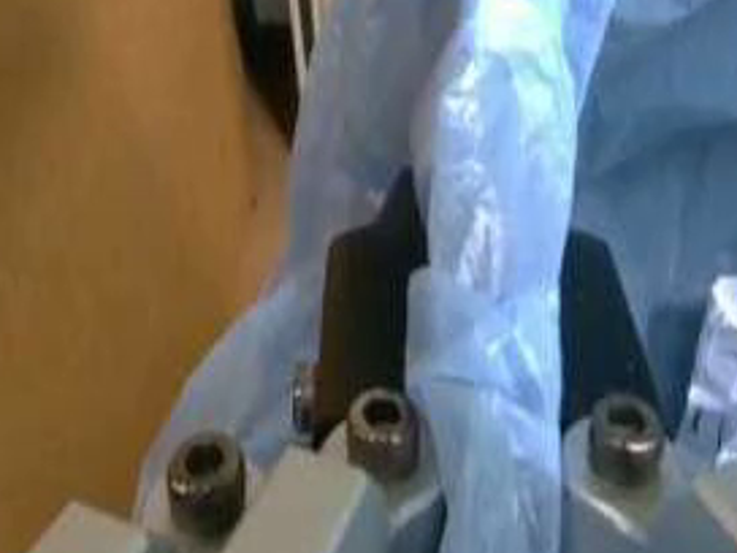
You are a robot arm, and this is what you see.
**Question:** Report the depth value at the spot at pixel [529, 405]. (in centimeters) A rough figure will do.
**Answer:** 9 centimeters

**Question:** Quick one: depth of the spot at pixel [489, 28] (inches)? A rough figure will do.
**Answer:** 4 inches

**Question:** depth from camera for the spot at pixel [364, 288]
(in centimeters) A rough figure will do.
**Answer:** 11 centimeters

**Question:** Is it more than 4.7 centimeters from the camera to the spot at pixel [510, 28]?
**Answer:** yes

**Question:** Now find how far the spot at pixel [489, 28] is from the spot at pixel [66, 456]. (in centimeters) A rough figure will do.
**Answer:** 32 centimeters

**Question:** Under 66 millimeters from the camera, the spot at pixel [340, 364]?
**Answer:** no

